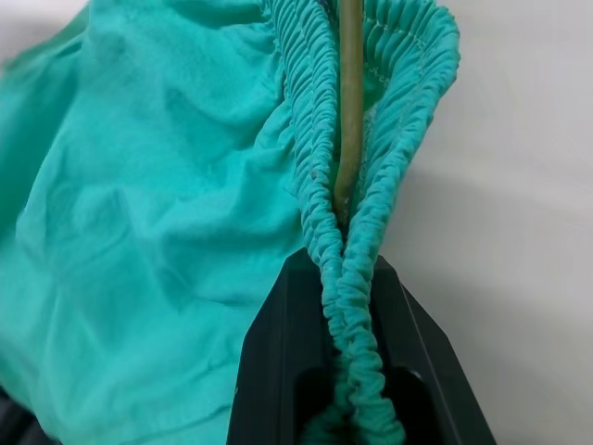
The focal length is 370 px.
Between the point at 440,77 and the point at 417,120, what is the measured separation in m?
0.011

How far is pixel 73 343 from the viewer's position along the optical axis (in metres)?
0.132

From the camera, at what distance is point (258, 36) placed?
130mm

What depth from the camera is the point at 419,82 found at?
0.076 meters

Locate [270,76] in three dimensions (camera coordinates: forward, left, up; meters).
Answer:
(0.126, 0.008, 0.051)

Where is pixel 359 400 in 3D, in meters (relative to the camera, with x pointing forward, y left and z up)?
(0.057, -0.011, -0.028)

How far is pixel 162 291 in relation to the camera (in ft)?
0.392

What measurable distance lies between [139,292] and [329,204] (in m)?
0.083

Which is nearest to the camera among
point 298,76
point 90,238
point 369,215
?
point 369,215

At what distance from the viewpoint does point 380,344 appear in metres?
0.061

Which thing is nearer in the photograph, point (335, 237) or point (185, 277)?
point (335, 237)

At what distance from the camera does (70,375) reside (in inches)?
5.16

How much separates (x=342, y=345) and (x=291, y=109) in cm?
7.3

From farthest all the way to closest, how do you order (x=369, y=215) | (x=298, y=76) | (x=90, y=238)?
(x=90, y=238)
(x=298, y=76)
(x=369, y=215)

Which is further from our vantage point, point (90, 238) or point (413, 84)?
point (90, 238)

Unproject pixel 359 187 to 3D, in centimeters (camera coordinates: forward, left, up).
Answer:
(7.6, -1.4, 0.7)

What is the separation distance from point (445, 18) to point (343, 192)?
0.043m

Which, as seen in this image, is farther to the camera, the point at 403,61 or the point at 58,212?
the point at 58,212

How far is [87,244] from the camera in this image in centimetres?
13.4

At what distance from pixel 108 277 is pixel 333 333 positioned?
0.099 m

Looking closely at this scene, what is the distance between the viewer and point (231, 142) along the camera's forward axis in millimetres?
126

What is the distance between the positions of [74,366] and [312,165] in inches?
4.66

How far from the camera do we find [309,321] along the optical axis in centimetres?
6.1
